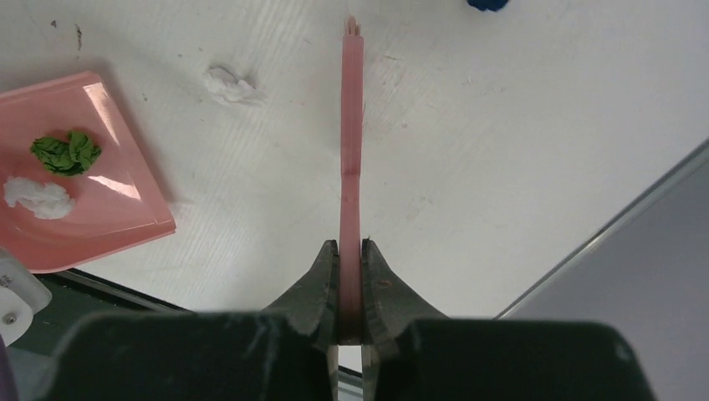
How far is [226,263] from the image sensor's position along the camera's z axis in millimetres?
378

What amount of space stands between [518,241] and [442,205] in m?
0.10

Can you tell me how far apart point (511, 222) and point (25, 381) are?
2.070ft

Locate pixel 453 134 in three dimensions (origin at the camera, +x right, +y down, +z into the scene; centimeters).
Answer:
(8.5, -6.0, 31.4)

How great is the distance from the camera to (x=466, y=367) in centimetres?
3.2

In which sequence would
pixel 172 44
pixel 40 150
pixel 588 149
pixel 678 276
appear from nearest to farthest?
1. pixel 172 44
2. pixel 40 150
3. pixel 588 149
4. pixel 678 276

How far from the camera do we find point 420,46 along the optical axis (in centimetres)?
27.4

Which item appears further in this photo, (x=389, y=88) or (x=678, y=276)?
(x=678, y=276)

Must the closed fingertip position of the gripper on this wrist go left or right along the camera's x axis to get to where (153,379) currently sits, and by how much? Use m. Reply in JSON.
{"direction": "left", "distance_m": 0.016}

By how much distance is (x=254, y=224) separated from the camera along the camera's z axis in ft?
1.16

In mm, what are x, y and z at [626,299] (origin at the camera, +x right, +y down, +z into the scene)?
(292, 103, 384)

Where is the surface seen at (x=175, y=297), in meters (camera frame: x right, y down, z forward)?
(-0.200, 0.105, 0.401)

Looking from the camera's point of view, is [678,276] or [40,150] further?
[678,276]

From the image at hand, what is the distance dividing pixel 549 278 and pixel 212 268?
37.7 cm

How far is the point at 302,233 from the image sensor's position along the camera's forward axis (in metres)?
0.36

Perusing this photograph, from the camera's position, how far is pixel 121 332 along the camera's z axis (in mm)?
33

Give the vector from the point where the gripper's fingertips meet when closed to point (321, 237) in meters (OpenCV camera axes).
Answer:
(-0.033, 0.016, 0.216)

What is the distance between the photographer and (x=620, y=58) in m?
0.28

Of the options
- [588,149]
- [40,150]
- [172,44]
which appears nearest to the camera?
[172,44]

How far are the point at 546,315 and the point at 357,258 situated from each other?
16.38 inches

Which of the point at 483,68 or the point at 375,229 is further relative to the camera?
the point at 375,229

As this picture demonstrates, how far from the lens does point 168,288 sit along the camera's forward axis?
393 millimetres

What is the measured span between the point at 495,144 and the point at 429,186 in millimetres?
69

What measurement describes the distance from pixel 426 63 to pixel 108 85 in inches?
9.83

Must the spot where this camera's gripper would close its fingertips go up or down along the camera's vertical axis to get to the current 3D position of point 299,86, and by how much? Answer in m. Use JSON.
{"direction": "up", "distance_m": 0.111}

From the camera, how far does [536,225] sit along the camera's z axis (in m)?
0.37

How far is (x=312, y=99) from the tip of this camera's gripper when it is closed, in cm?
17.9
